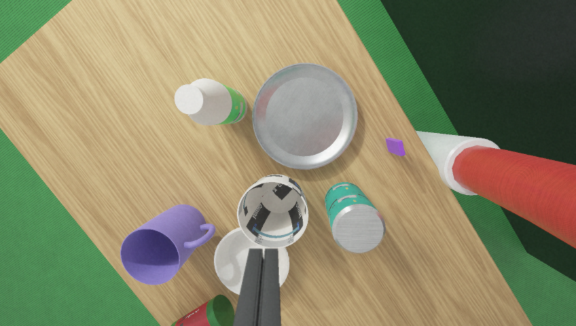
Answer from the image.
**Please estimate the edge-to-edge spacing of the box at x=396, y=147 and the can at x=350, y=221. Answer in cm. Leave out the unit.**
7

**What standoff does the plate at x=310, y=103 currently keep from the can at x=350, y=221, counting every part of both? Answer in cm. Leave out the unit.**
4

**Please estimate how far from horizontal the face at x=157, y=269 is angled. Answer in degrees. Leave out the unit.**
90

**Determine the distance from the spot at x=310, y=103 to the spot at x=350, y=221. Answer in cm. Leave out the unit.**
19

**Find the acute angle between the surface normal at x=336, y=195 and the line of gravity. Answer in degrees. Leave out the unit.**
90

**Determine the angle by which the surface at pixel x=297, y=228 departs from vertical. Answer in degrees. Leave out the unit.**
4

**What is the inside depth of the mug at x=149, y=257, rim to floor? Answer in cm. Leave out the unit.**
10

